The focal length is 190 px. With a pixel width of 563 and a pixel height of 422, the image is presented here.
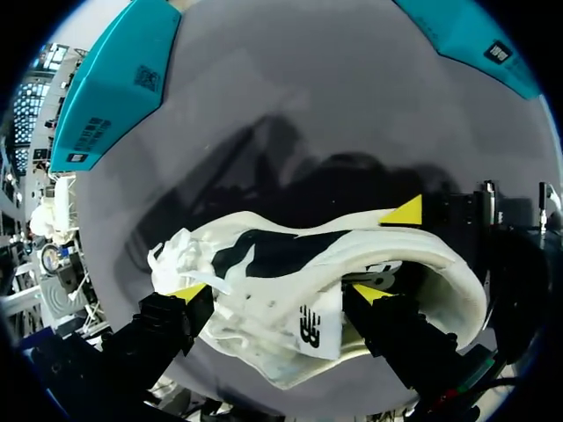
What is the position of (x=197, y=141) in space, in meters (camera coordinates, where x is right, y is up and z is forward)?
(-0.097, 0.087, 0.191)

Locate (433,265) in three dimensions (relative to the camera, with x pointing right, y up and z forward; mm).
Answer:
(85, -28, 75)

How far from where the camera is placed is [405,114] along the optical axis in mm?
135

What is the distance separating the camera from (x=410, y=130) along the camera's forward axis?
136 millimetres

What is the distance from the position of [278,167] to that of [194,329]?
14.9 cm

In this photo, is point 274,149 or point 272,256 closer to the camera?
point 272,256

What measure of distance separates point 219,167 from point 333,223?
13.0 cm

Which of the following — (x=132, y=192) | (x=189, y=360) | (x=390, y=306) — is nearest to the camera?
(x=390, y=306)

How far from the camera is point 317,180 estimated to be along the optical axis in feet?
0.55

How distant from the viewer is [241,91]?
0.17 m

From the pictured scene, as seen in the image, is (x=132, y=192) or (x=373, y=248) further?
(x=132, y=192)

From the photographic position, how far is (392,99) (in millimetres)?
136

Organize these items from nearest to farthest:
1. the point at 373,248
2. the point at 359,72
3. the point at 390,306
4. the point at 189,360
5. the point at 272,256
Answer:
the point at 390,306 → the point at 373,248 → the point at 272,256 → the point at 359,72 → the point at 189,360

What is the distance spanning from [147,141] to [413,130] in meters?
0.34

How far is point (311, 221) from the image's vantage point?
17.2 centimetres

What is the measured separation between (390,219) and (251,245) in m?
0.10

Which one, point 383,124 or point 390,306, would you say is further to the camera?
point 383,124

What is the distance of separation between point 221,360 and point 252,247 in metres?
0.26

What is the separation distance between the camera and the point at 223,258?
0.418 ft

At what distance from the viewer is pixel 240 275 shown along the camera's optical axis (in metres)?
0.10

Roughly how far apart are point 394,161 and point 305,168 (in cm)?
8.7

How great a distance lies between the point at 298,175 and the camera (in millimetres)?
169

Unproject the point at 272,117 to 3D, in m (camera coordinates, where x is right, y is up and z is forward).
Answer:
(-0.008, 0.098, 0.168)
